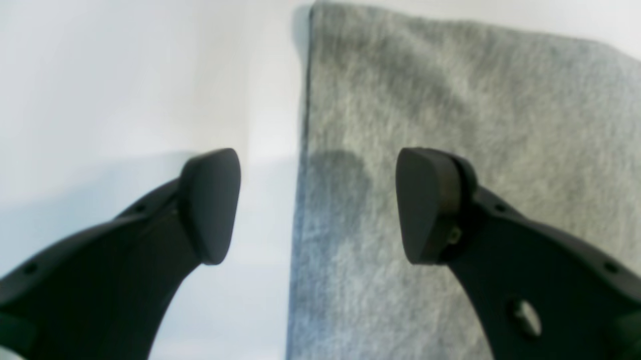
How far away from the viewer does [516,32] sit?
14.6 cm

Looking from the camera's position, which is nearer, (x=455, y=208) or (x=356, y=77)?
(x=455, y=208)

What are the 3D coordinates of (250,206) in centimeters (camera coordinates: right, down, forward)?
(-3.6, 1.2, 13.1)

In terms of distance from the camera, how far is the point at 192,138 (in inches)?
5.08

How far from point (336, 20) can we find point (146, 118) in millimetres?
104

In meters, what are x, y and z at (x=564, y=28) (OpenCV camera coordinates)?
(0.134, -0.087, 0.150)

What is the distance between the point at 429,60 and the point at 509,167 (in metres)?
0.070

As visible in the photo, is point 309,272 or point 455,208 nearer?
point 455,208

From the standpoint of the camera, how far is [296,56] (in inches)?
5.41

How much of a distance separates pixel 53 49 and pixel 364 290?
186 millimetres

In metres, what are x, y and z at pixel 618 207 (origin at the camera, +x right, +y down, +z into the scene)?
(0.161, 0.014, 0.146)

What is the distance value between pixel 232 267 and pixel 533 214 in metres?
0.156

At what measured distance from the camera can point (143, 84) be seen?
128mm

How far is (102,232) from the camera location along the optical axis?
55 millimetres

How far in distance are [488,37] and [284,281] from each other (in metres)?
0.165

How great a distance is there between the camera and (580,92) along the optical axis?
0.147 meters

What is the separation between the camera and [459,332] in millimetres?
136

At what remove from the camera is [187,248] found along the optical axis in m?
0.078

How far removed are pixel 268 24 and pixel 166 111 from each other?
2.59 inches

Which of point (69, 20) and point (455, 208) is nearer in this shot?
point (455, 208)

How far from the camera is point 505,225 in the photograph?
2.58 inches
